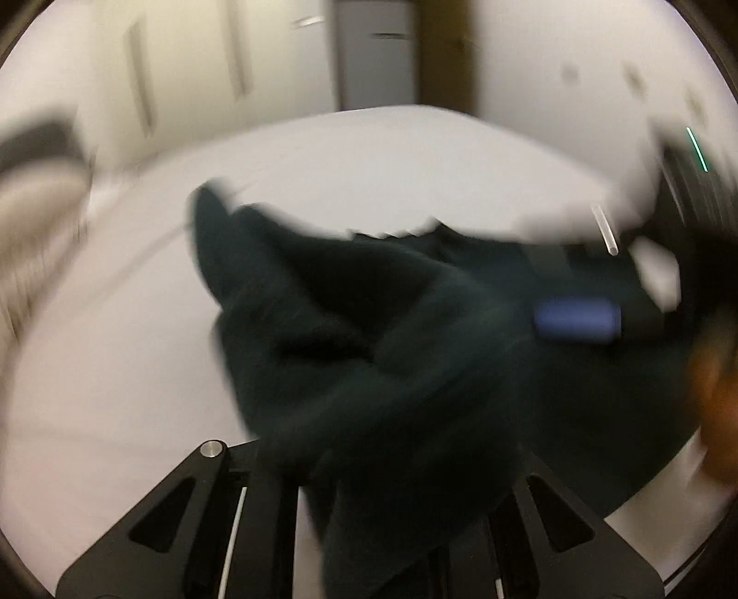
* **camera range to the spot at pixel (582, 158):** 98.3 cm
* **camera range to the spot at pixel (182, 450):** 14.9 cm
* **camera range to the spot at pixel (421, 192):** 38.1 cm
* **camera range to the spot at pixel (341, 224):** 33.1 cm
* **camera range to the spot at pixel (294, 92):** 158.2 cm
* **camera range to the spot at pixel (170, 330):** 23.1 cm
